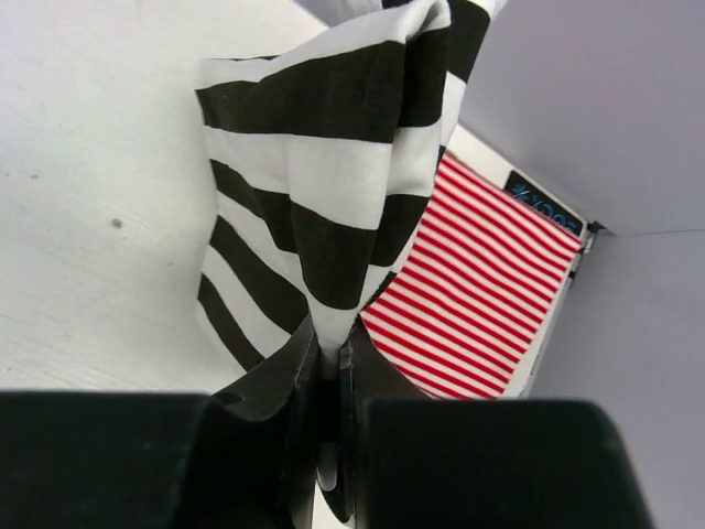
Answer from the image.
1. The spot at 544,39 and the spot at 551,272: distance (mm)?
Approx. 177 millimeters
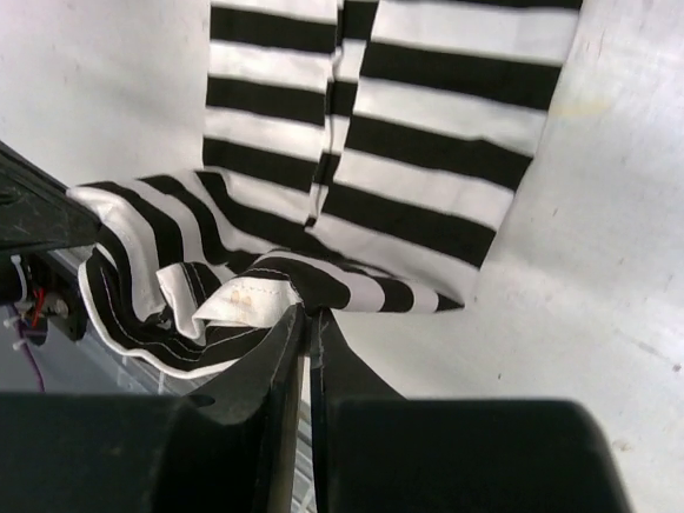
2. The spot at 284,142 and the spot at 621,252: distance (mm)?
Approx. 186 millimeters
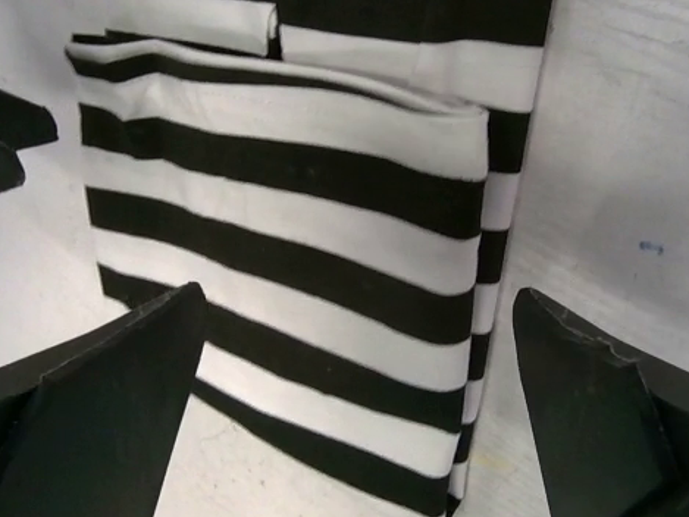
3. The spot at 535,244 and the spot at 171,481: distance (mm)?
Approx. 283 millimeters
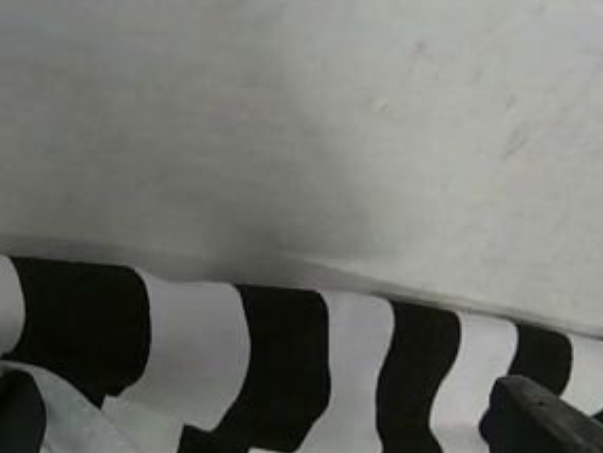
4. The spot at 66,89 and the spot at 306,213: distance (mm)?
Approx. 50 millimeters
